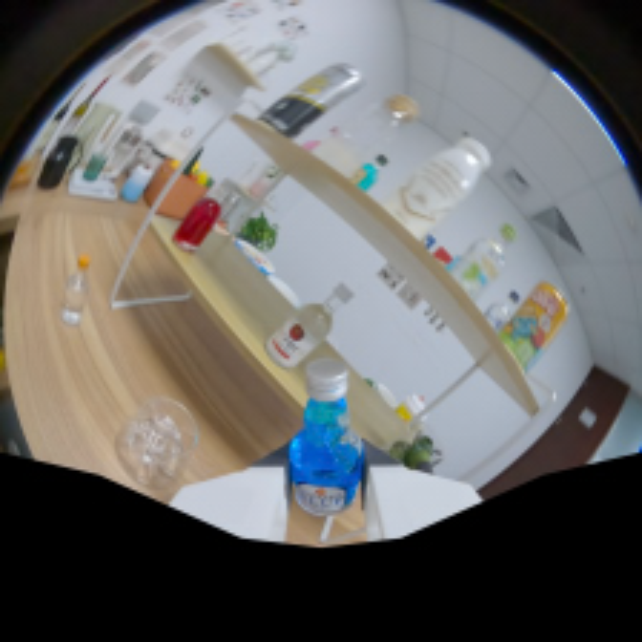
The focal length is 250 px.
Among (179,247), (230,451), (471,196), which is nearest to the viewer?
(179,247)

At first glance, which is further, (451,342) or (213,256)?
(451,342)

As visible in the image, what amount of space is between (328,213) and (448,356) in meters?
1.583

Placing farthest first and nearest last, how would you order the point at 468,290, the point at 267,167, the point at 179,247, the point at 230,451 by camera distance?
the point at 267,167
the point at 230,451
the point at 179,247
the point at 468,290

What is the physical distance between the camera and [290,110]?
19.7 centimetres

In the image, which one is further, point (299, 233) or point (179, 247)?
point (299, 233)

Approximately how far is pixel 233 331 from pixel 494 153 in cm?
227.9

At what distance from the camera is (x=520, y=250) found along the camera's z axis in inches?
64.24

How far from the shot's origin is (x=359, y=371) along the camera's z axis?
6.900 ft

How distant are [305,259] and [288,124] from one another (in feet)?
6.263

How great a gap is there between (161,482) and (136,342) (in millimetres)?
213

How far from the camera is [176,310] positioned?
0.418 m

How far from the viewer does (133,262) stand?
0.395 m

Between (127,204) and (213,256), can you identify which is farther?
(127,204)

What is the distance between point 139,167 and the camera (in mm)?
468

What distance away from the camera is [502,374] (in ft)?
0.676

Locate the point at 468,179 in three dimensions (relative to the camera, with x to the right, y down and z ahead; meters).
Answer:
(0.140, -0.137, 0.177)

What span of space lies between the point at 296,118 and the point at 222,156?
112.5 centimetres

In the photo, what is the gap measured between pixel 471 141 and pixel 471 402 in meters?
2.300

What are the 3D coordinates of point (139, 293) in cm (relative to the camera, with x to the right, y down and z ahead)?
(-32.7, -5.2, 36.0)

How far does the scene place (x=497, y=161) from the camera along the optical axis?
4.329ft

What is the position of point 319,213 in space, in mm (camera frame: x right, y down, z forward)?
(-14, -935, 2002)

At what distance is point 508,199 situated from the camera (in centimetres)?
158.4
